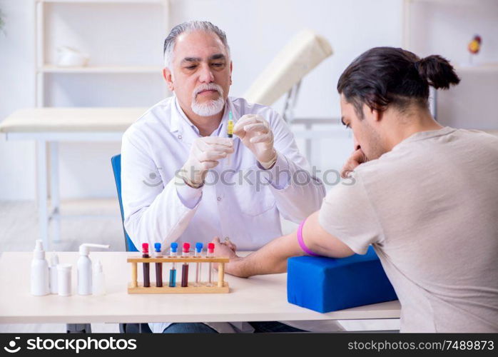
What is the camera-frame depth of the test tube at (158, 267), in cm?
354.0
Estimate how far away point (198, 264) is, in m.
3.576
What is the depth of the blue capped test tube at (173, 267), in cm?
355.0
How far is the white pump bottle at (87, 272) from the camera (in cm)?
351.1
